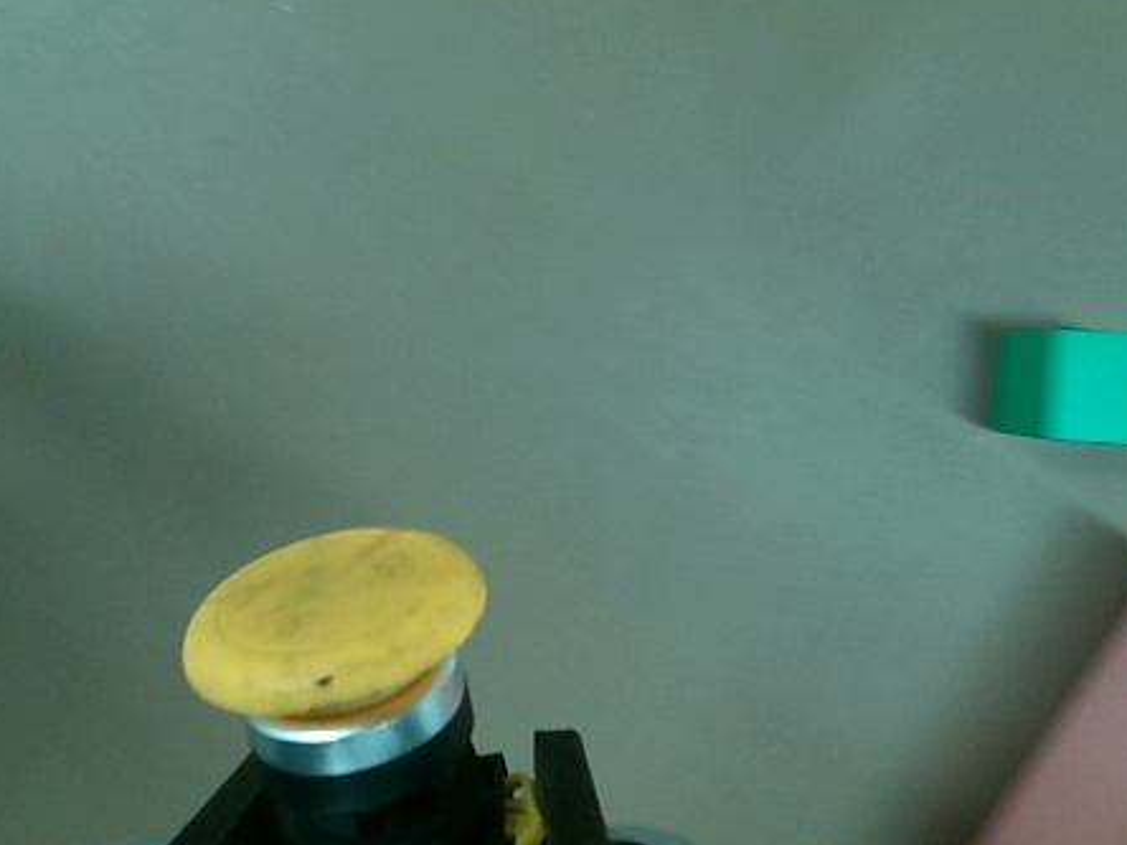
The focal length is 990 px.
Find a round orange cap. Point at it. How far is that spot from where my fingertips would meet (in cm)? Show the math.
Where the fingertips would meet: at (413, 780), depth ≈ 16.4 cm
Round orange cap: at (341, 686), depth ≈ 11.9 cm
Ahead = object depth − fingertip depth = 11.9 − 16.4 = -4.5 cm
Right of the fingertips ≈ -0.6 cm
Down from the fingertips ≈ -2.8 cm
Total distance = √(ahead² + right² + down²) = √((-4.5)² + (-0.6)² + (-2.8)²) = 5.3 cm
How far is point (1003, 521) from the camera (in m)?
0.477
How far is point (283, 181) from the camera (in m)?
0.474
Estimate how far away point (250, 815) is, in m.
0.133
